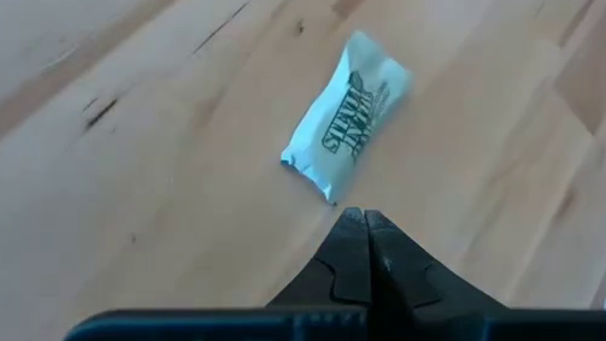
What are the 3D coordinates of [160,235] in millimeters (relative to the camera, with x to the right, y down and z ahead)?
(-43, 20, 123)

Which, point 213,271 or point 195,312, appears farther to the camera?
point 213,271

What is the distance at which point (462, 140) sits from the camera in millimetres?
165

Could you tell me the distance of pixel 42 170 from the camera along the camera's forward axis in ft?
0.378

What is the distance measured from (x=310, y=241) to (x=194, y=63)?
0.072 meters

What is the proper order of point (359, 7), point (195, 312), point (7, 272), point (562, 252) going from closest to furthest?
1. point (195, 312)
2. point (7, 272)
3. point (359, 7)
4. point (562, 252)

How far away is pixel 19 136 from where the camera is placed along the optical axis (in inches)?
4.50

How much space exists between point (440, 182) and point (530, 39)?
0.311 ft

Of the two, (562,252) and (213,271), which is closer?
(213,271)

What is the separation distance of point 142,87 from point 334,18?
0.246 feet

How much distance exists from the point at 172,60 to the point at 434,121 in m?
0.104

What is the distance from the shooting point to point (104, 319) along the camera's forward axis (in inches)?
1.44

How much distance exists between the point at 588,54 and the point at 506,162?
0.090m

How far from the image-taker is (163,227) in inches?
4.86

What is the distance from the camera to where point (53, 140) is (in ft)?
0.383

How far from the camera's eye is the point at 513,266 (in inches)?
6.55

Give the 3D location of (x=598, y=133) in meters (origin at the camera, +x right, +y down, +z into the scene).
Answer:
(0.157, -0.020, 0.195)

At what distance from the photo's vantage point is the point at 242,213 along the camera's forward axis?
0.432ft

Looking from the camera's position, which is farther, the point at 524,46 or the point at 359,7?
the point at 524,46

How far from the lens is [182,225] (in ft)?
0.411

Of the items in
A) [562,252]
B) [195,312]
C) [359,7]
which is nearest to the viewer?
[195,312]

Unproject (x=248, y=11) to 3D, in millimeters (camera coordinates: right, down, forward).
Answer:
(-19, -57, 140)

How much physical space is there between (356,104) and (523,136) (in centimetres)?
9.2
